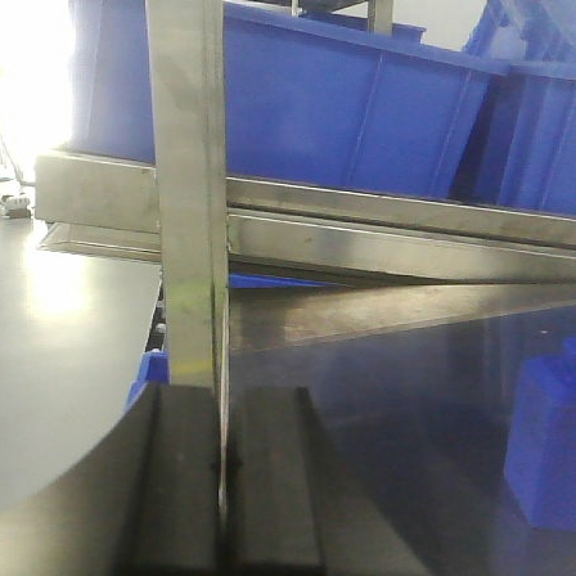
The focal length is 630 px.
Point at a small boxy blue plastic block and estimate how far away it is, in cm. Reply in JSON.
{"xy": [570, 459], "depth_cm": 28.6}
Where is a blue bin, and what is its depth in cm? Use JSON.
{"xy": [558, 140], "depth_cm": 66.6}
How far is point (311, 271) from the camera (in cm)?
67.4
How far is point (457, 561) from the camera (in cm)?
28.1
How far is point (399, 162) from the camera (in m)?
0.709
